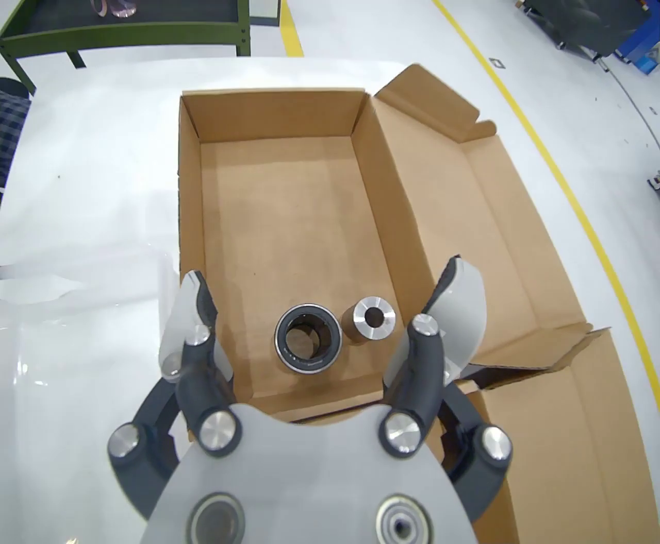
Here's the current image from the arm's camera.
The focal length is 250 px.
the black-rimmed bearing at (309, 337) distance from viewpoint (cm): 25
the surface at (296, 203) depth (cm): 30
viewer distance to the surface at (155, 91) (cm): 34
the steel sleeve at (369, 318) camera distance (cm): 23
